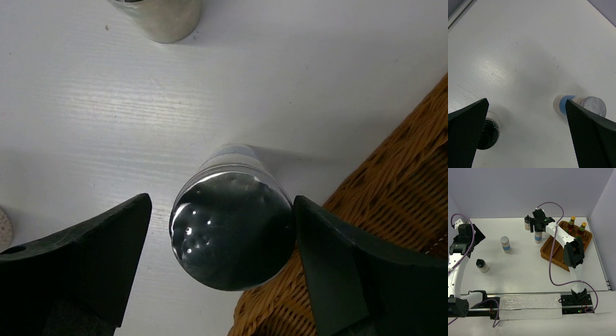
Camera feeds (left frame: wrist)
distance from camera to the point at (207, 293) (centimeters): 28.8
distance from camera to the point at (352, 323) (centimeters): 7.8
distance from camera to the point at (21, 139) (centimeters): 27.2
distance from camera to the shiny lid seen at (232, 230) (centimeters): 12.0
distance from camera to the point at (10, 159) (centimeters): 27.6
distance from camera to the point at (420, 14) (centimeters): 23.5
